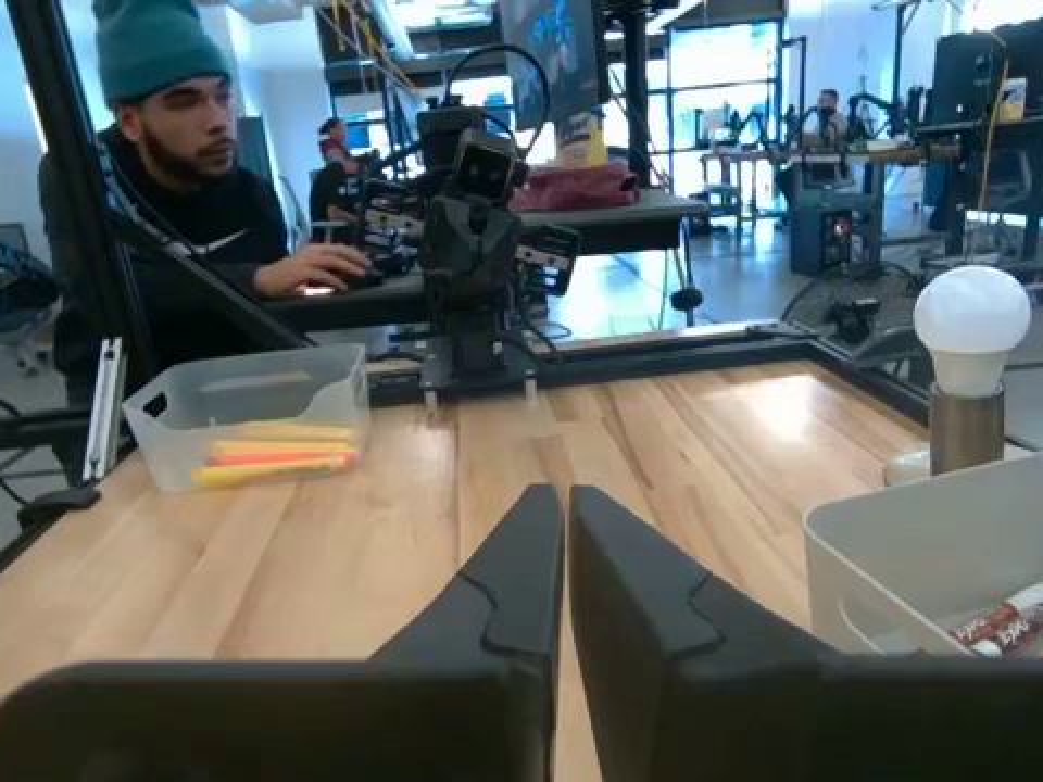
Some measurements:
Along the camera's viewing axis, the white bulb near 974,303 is 40 centimetres out.
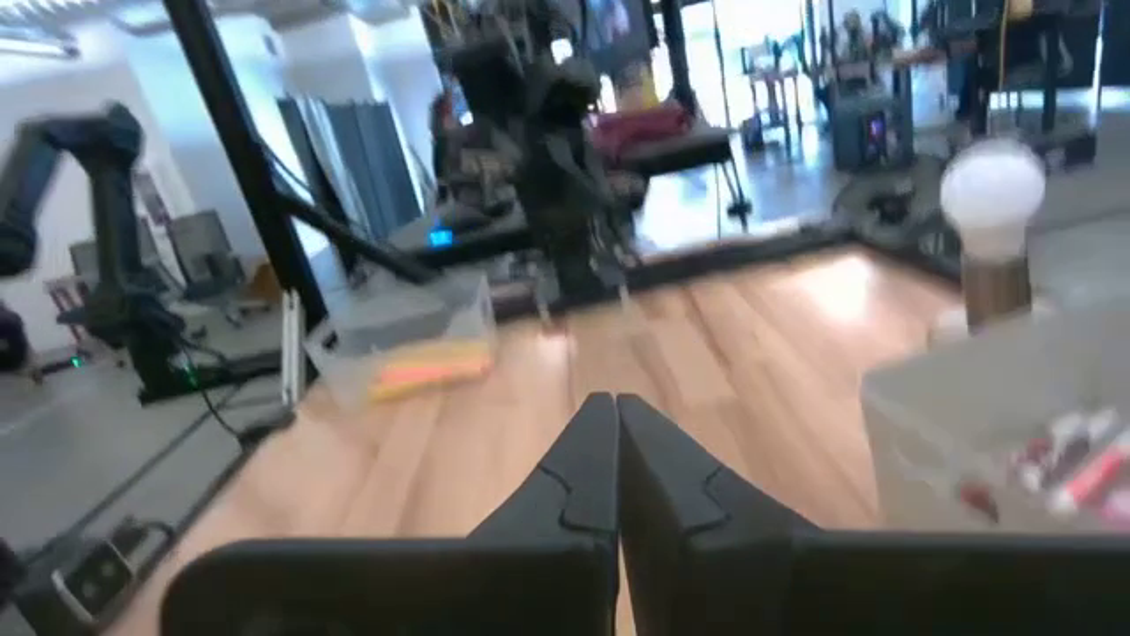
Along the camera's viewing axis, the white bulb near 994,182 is 38 centimetres out.
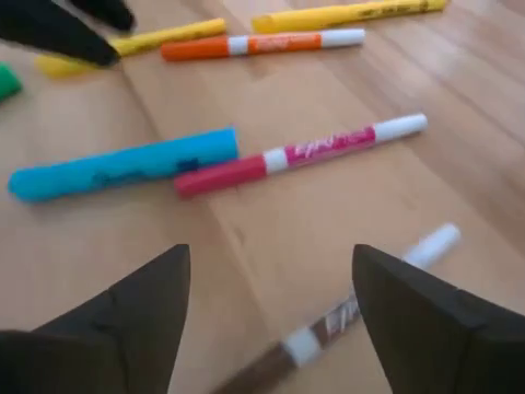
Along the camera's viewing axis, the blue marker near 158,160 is 18 centimetres out.
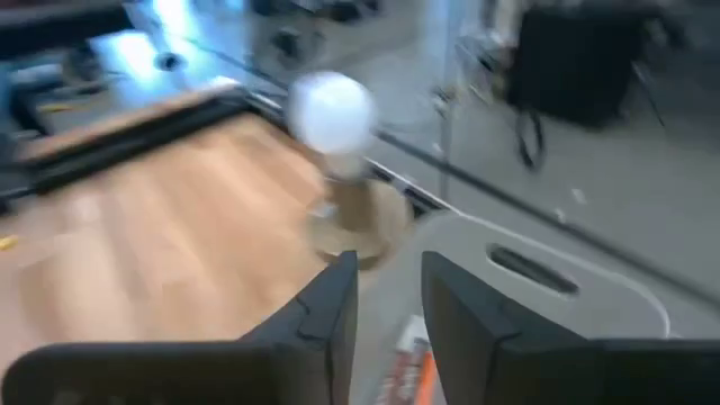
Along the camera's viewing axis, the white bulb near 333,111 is 25 centimetres out.
